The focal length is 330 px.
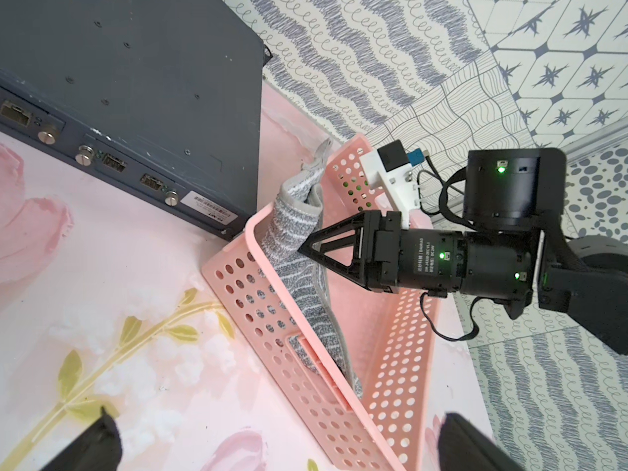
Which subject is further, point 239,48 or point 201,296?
point 239,48

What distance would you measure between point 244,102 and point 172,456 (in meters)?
0.32

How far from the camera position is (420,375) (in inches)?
14.92

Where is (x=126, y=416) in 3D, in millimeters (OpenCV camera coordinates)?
(-126, 114, 208)

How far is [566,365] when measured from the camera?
0.72 metres

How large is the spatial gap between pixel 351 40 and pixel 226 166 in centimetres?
32.6

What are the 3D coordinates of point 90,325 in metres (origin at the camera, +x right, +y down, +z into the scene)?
(-0.154, 0.058, 0.212)

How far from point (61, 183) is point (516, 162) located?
1.170ft

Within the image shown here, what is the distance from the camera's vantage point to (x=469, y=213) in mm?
316

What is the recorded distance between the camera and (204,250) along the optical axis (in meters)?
0.31

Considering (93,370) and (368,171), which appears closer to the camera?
(93,370)

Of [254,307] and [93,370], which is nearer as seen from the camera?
[93,370]

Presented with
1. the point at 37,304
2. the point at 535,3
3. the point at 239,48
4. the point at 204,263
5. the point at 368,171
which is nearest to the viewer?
the point at 37,304

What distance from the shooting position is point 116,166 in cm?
24.7

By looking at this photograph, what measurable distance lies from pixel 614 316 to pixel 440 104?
46.3 centimetres

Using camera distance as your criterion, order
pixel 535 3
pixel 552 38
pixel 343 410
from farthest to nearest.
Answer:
pixel 552 38, pixel 535 3, pixel 343 410

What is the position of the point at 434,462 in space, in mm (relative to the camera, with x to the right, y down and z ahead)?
(165, 297, 475)

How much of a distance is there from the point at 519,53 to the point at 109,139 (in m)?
0.63

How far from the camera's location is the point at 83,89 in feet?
0.74

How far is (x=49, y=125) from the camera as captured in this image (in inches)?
8.41

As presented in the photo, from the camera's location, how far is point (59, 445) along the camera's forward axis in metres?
0.18

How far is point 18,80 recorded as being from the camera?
19.4cm

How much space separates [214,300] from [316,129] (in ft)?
1.24
